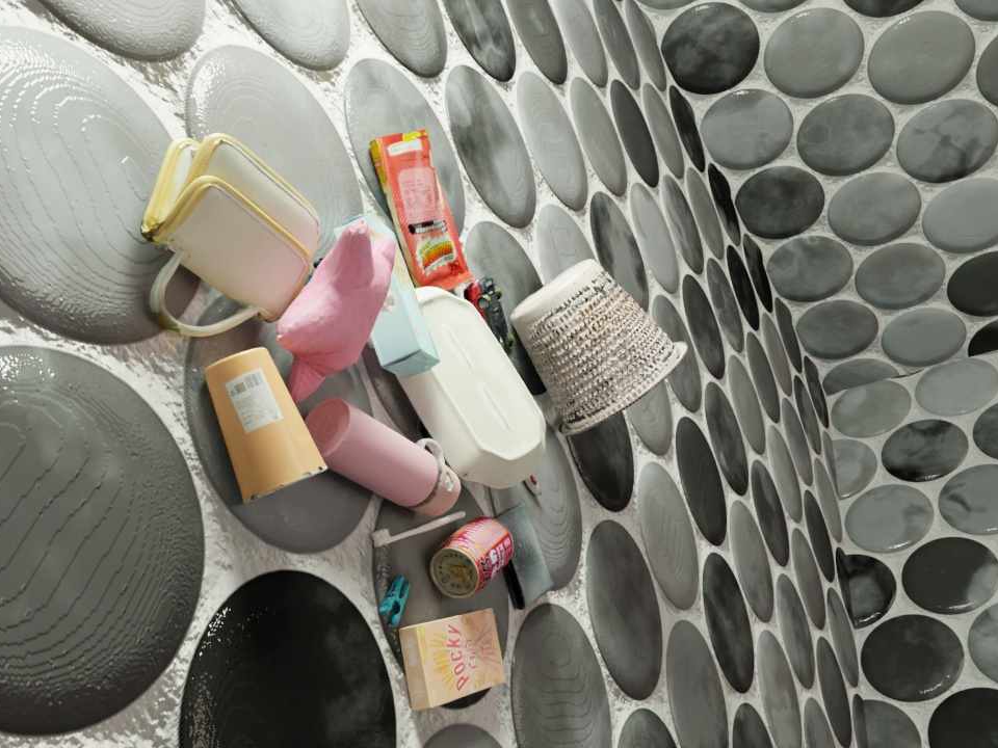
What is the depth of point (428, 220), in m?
1.179
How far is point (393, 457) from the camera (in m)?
0.959
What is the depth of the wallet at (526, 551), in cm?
122.8
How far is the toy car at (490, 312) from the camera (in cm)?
129.9
